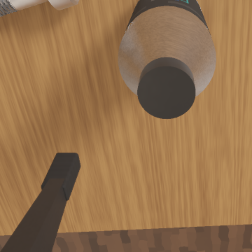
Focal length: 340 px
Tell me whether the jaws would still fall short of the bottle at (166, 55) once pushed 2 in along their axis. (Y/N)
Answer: Y
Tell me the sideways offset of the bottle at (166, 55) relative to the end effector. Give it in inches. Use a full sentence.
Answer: The arm's lateral step to align the jaws with the bottle at (166, 55) is 0.2 in left.
